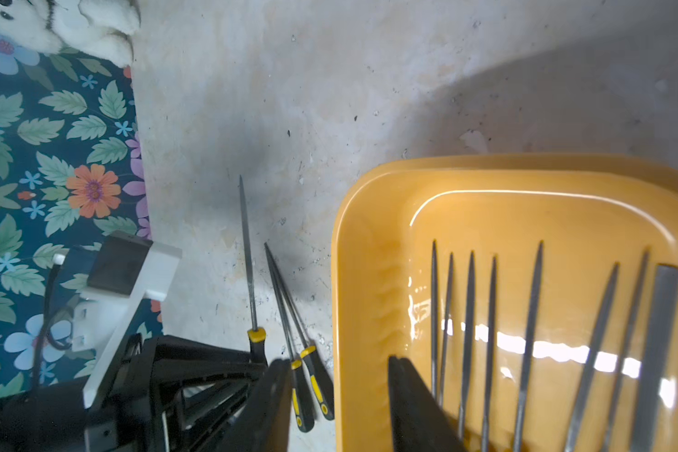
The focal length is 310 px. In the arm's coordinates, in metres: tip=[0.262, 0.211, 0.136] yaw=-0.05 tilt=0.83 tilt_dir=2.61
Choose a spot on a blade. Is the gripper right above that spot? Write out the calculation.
Blade: at (245, 231)
Where the gripper would land: (480, 273)
Error right in the picture ~ -0.265 m
Error up in the picture ~ -0.014 m, ignoring height (the point only appears above the landing spot because of the viewpoint)
Picture right, in the arm's axes = (cos(yaw), sin(yaw)) = (cos(-0.05), sin(-0.05)) = (0.999, -0.050)
Picture up, in the arm's axes = (-sin(yaw), cos(yaw)) = (0.050, 0.999)
Move = error right * picture right + error up * picture up = -0.265 * (0.999, -0.050) + (-0.014) * (0.050, 0.999) = (-0.265, -0.001) m
New position = tip + move = (0.262, 0.211) + (-0.265, -0.001) = (-0.003, 0.210) m
Length of the move = sqrt((-0.265)**2 + (-0.001)**2) = 0.265 m
Lined up (within 0.02 m)? 0.265 >= 0.02, so no
